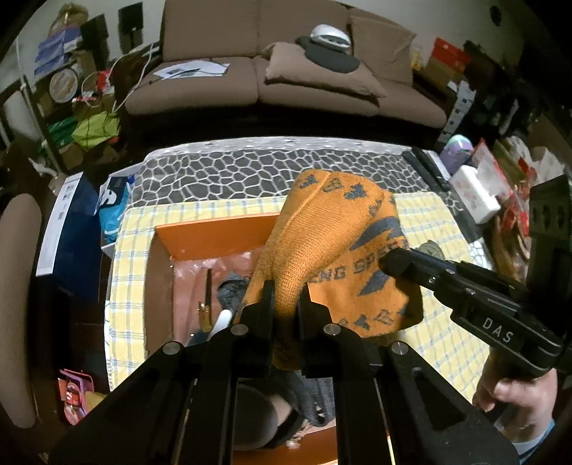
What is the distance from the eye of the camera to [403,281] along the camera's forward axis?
0.144 m

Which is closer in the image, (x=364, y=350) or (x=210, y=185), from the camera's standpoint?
(x=364, y=350)

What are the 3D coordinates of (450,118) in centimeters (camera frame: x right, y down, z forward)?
(151.6, -102.2, 139.4)

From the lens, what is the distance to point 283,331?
105 millimetres

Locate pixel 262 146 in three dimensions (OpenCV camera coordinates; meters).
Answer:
(-0.052, -0.199, 0.494)

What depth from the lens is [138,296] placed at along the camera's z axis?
10.64 inches

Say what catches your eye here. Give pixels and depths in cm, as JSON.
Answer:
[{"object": "open orange box", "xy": [215, 233], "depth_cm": 27.1}, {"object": "orange knitted sock", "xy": [322, 243], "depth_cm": 11.0}, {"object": "yellow checked cloth", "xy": [440, 229], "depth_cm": 43.1}, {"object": "pen", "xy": [207, 297], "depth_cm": 26.3}]

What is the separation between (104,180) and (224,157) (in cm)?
94.1

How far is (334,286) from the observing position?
0.157 metres

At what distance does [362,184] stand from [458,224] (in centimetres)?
53.5

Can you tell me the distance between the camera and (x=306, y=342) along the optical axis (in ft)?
0.243

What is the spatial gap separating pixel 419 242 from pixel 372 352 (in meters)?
0.421

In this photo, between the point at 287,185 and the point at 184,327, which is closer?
the point at 184,327

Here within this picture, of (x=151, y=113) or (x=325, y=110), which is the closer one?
(x=151, y=113)

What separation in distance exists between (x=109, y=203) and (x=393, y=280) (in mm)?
871

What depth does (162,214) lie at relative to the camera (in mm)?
353

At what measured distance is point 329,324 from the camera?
0.080 metres

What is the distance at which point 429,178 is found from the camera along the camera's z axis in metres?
0.529
